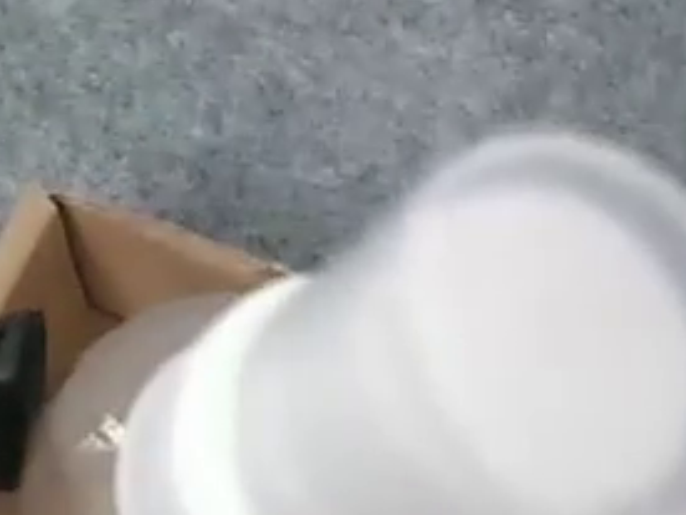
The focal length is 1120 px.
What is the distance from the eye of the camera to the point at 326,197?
0.254 meters

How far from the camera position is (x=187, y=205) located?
0.243 meters

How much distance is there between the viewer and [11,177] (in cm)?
23.8

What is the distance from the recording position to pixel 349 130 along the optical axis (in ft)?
0.849

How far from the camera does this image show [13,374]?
116mm

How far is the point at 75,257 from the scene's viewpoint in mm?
222

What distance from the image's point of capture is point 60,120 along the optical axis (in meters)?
0.244

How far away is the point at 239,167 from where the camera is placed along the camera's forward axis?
0.249 meters

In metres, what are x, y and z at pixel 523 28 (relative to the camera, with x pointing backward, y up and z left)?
(-0.276, 0.055, -0.043)

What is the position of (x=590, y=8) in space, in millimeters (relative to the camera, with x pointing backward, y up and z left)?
(-282, 61, -60)

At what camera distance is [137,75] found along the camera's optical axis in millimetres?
250
